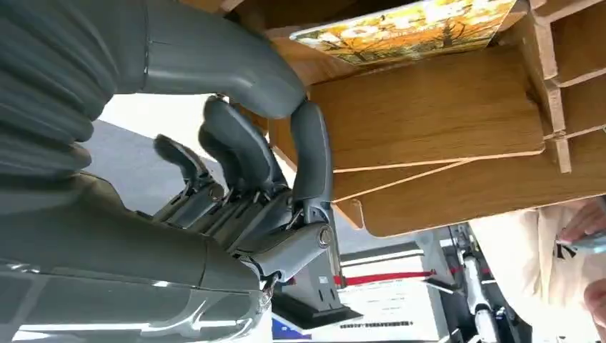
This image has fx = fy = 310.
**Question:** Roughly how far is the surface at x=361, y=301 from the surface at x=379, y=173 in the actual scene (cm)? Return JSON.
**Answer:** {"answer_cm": 722.3}

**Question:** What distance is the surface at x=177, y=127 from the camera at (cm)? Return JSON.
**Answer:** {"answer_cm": 29.5}

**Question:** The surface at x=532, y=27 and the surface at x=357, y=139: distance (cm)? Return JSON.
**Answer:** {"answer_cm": 7.2}

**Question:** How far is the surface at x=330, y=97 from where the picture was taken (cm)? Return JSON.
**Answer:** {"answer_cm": 15.0}

